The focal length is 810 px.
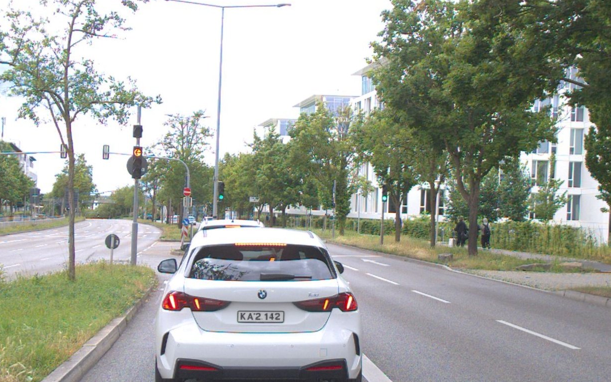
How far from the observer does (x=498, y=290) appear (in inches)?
771

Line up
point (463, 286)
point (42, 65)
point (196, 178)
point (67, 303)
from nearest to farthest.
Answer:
point (67, 303) → point (42, 65) → point (463, 286) → point (196, 178)

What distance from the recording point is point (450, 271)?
26568 millimetres

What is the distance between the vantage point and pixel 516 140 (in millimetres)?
32833

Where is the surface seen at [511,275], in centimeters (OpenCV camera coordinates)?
(626, 245, 2495)

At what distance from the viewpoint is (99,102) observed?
1409cm

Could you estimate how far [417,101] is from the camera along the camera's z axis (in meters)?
34.8

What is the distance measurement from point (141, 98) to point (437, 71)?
816 inches

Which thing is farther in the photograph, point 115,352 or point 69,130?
point 69,130

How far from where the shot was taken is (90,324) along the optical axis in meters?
10.1

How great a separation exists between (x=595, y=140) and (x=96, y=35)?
24287 millimetres

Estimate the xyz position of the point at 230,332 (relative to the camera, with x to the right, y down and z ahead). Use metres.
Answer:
(-0.60, 1.08, 6.42)

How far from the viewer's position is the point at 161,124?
78.3 meters

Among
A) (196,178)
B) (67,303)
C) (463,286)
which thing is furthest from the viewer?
(196,178)

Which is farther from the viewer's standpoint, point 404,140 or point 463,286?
point 404,140

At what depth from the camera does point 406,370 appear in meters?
8.64

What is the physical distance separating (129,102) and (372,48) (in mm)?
18328

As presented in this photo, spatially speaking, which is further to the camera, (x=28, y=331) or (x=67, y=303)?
(x=67, y=303)

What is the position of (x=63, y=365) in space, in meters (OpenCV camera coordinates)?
(-2.35, 1.61, 7.67)

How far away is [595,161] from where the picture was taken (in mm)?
33829

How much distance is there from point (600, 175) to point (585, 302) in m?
18.8

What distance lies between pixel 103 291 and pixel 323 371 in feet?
28.0

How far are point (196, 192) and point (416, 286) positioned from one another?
4527cm
